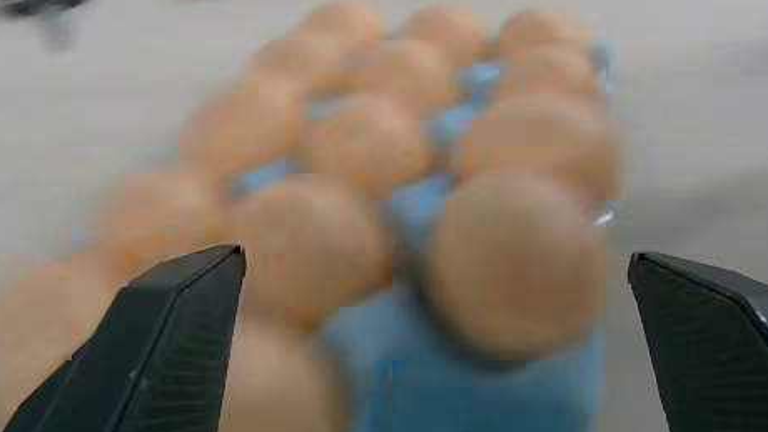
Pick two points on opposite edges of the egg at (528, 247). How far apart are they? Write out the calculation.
Physical size ≈ 4.1 cm
Opposite edges: (478, 349), (560, 185)
Size in the image = √((560 - 478)² + (349 - 185)²) = 183 px
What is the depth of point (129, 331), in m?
0.070
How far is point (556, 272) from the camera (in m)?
0.131
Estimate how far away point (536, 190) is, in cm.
14.2
